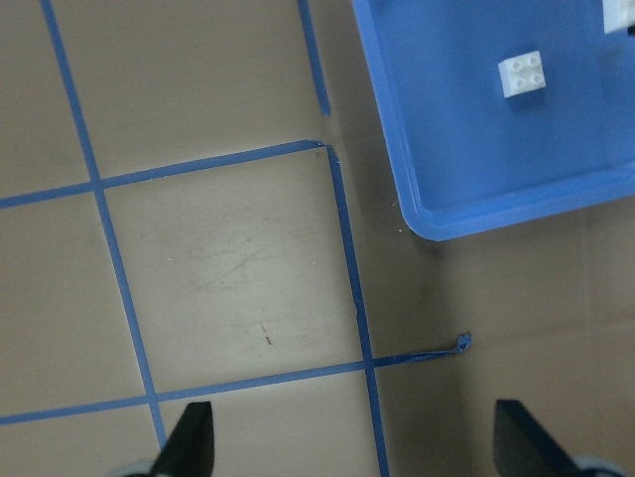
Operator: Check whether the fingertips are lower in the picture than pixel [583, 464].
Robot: No.
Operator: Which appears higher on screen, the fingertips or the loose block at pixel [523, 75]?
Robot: The loose block at pixel [523, 75] is higher in the frame.
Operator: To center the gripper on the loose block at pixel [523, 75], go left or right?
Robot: Looks like right.
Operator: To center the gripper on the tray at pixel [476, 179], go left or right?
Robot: Looks like right.
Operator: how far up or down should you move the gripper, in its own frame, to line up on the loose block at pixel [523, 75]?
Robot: The gripper should go 0.184 meters up.
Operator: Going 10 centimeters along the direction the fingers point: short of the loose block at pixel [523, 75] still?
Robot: Yes.
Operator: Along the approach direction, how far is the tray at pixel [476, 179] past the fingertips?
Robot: Roughly 0.313 meters ahead of the tips.
